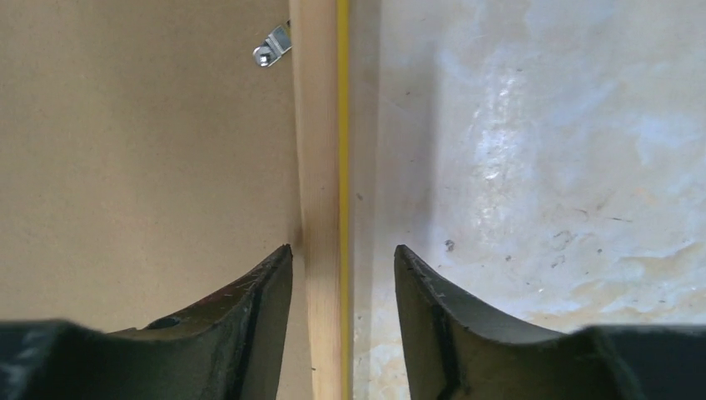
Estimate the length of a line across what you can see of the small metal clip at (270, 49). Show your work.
Real size ≈ 1.6 cm
Edge pixels: (257, 63), (289, 31)
Size in the image = sqrt((289 - 257)^2 + (63 - 31)^2) = 45 px
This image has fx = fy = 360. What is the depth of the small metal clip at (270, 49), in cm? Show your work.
Depth = focal length * real size / size in the image = 360 * 1.6 / 45 = 12.8 cm
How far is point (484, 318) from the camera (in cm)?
7.6
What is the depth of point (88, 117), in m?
0.149
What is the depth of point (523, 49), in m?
0.122
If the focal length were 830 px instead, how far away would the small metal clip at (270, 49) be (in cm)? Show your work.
Depth = focal length * real size / size in the image = 830 * 1.6 / 45 = 29.5 cm
